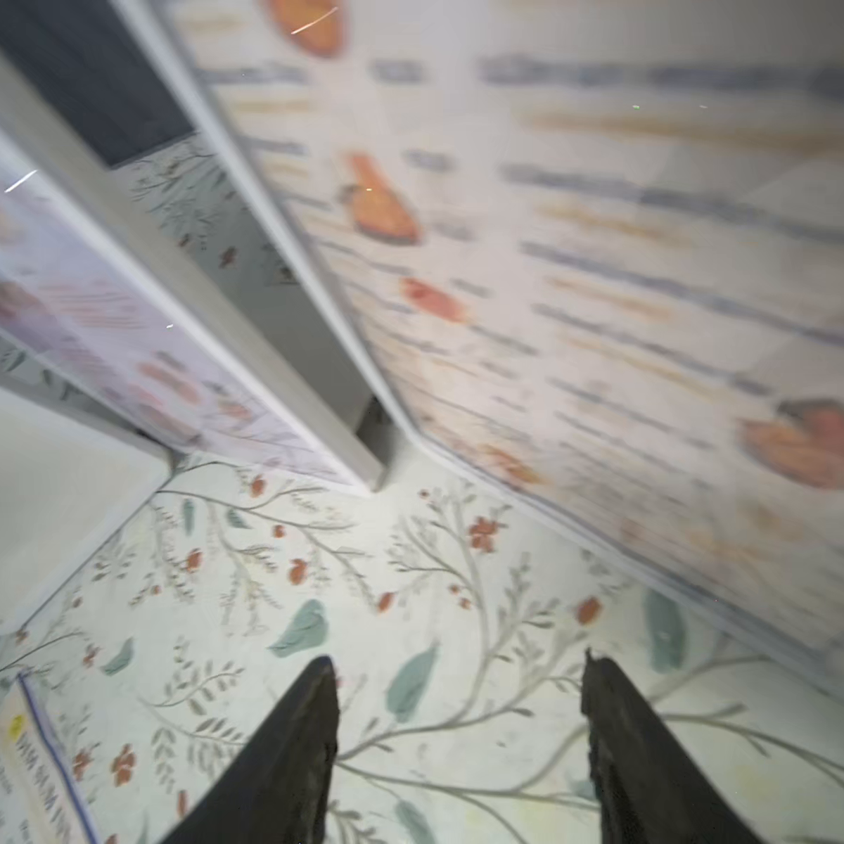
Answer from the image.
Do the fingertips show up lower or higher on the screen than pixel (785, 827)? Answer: higher
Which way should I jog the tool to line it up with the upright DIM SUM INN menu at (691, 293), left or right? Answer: right
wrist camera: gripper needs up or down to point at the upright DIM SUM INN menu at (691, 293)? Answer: up
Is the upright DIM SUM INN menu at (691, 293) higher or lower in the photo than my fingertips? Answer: higher
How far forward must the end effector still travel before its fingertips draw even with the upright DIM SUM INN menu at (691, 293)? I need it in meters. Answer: 0.008 m
